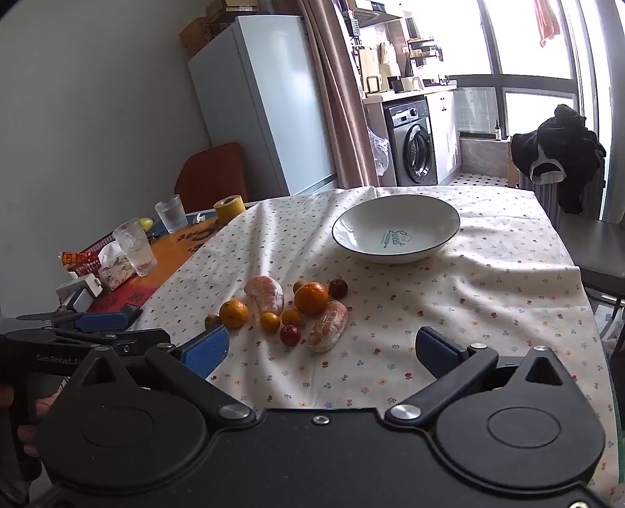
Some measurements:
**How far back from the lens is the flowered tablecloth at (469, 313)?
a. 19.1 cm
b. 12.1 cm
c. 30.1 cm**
c. 30.1 cm

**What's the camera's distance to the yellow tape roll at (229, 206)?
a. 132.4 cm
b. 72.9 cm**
b. 72.9 cm

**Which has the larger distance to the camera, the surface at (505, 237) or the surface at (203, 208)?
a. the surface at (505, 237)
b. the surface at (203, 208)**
b. the surface at (203, 208)

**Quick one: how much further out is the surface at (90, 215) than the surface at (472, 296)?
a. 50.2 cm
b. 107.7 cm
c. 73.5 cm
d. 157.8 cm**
c. 73.5 cm

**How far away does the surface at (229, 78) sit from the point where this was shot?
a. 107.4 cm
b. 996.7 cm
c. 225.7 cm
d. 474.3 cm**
a. 107.4 cm

